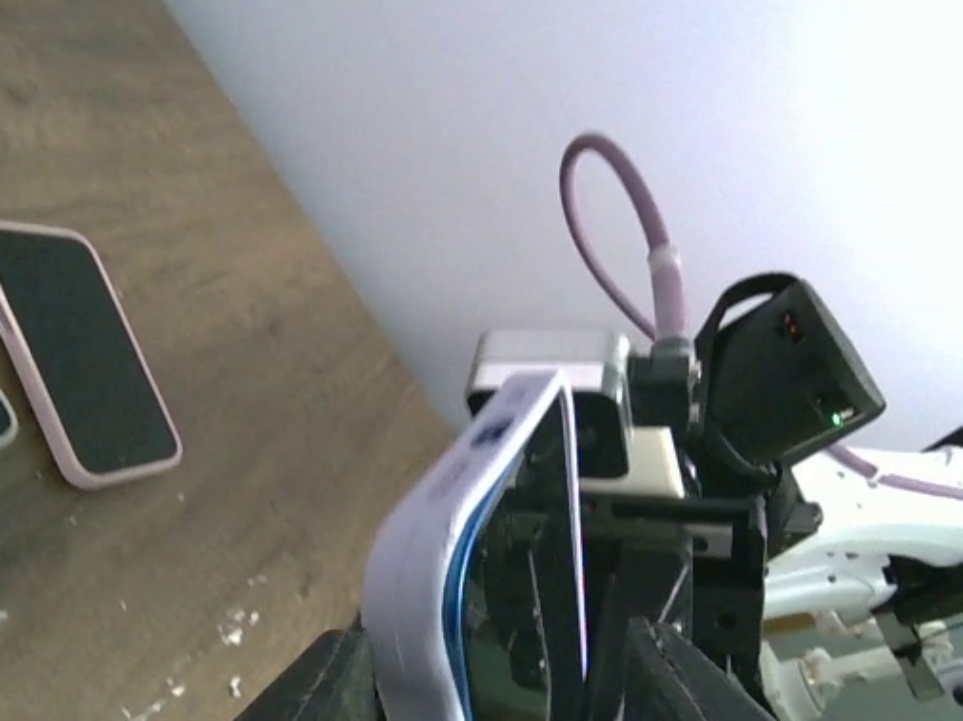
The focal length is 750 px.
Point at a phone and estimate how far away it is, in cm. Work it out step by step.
Location: (40, 276)
Edge pixels: (19, 223), (130, 480)
Size in pixels = sqrt((130 - 19)^2 + (480 - 223)^2) = 280 px
Actual size: about 15.6 cm
Distance from the camera = focal length * actual size / size in pixels = 750 * 15.6 / 280 = 41.8 cm
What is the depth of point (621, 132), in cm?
69.3
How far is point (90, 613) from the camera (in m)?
0.355
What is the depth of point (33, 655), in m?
0.324
